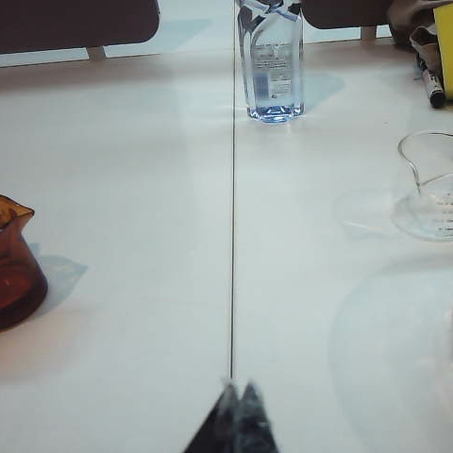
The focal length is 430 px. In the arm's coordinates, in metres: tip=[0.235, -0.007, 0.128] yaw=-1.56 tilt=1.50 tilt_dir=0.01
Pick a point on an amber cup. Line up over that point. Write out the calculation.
Amber cup: pixel (3, 265)
Where the gripper would land: below the picture
Gap right in the picture: about -0.150 m
Gap up in the picture: about 0.121 m
Picture right, in the arm's axes = (cos(yaw), sin(yaw)) = (cos(-1.56), sin(-1.56)) = (0.011, -1.000)
Picture up, in the arm's axes = (-sin(yaw), cos(yaw)) = (1.000, 0.011)
Move = gap right * picture right + gap up * picture up = -0.150 * (0.011, -1.000) + 0.121 * (1.000, 0.011) = (0.119, 0.151) m
Goal = tip + move = (0.235, -0.007) + (0.119, 0.151) = (0.354, 0.144) m
Distance to move = sqrt(0.119^2 + 0.151^2) = 0.192 m
Lined up to begin with (within 0.02 m)? 0.192 >= 0.02, so no
